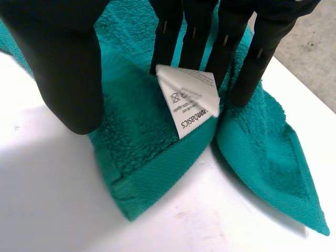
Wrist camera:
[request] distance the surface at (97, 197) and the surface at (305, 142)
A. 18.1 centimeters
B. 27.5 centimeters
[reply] B
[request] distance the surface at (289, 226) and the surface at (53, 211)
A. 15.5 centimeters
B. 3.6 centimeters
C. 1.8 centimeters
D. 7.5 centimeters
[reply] A
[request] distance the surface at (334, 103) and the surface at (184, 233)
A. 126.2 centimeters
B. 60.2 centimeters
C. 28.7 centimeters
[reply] B
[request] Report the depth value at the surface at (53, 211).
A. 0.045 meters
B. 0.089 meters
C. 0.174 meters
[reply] B
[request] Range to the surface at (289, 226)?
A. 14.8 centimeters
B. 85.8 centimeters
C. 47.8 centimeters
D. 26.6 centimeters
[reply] A
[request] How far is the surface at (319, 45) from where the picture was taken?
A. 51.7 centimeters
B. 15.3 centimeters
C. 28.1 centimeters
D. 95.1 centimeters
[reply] A
